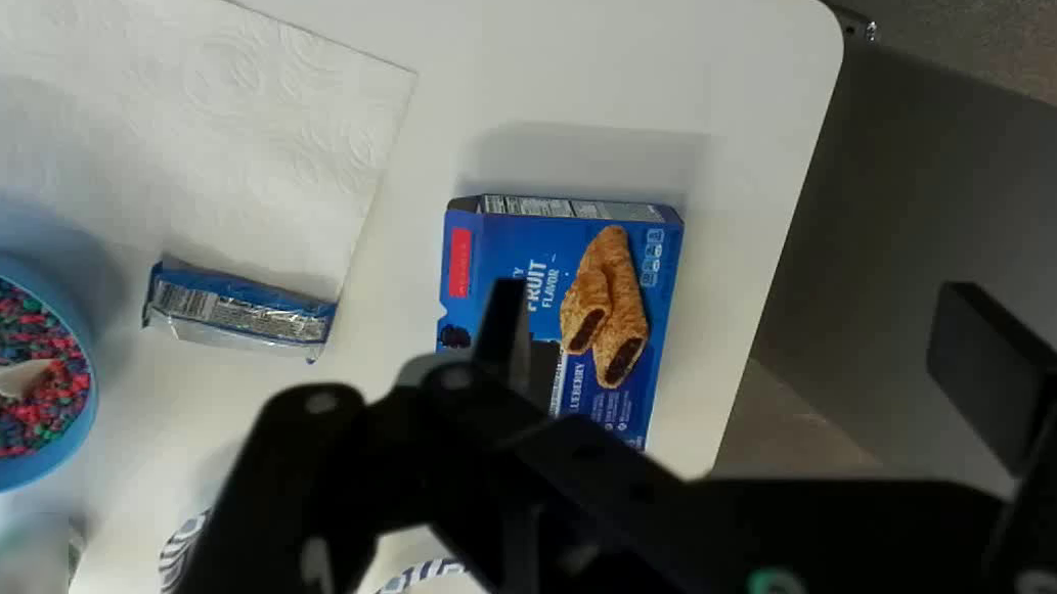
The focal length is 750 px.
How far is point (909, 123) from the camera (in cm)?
79.1
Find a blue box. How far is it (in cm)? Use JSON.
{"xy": [560, 298], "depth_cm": 53.5}
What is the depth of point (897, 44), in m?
1.377
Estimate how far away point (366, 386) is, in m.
0.583
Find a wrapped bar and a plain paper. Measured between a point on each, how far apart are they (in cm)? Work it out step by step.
Wrapped bar: pixel (237, 309), depth ≈ 51.9 cm
Plain paper: pixel (232, 94), depth ≈ 48.3 cm
Gap across the image ≈ 14.3 cm
Depth gap = 51.9 - 48.3 = 3.6 cm
Distance = √(gap across the image² + depth gap²) = √(14.3² + 3.6²) = 14.7 cm
